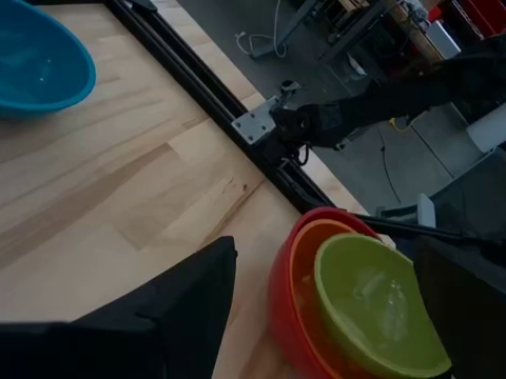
[request] Determine if the end effector, advanced 50 cm along its pointing direction, would still be short of the blue bowl seen at (26, 63). Reply YES or NO.
[reply] NO
[request] pointing at the blue bowl seen at (26, 63): required horizontal and vertical move
Report lengths in centimeters.
[reply] left by 31 cm, then up by 6 cm
